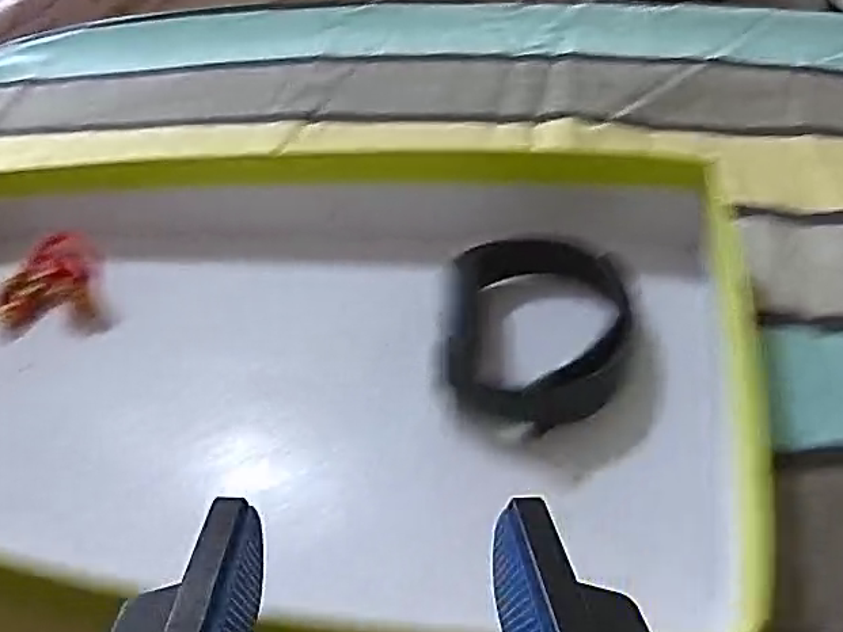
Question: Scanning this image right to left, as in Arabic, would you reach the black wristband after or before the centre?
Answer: before

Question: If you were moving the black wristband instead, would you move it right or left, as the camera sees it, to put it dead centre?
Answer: left

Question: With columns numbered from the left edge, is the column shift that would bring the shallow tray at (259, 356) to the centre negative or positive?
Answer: positive

